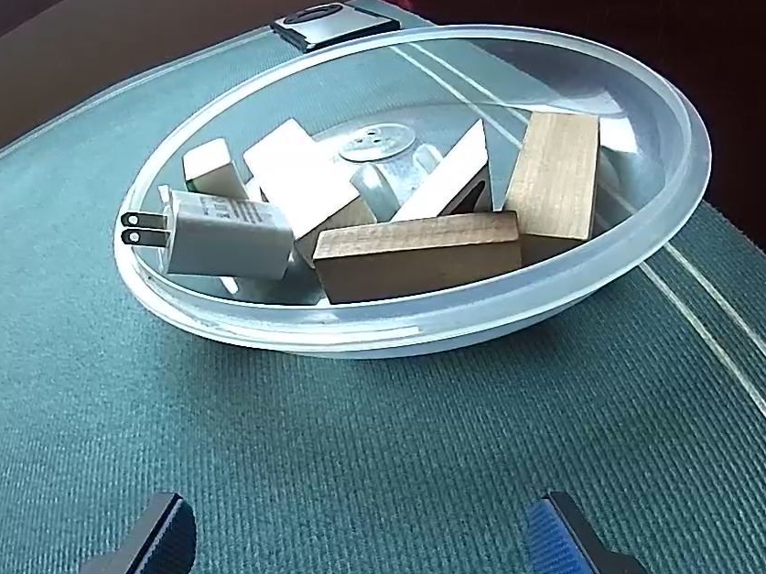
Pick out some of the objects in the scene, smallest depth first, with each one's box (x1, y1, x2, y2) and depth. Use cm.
wooden block: [314, 212, 522, 303]; 15.8 cm
wooden block: [394, 120, 492, 221]; 15.8 cm
white power adapter: [120, 187, 294, 280]; 17.4 cm
wooden block: [503, 111, 599, 264]; 18.0 cm
wooden block: [182, 138, 247, 200]; 19.3 cm
wooden block: [243, 120, 375, 263]; 20.0 cm
clear plastic bowl: [114, 26, 710, 357]; 28.6 cm
silver black device: [271, 2, 401, 52]; 42.2 cm

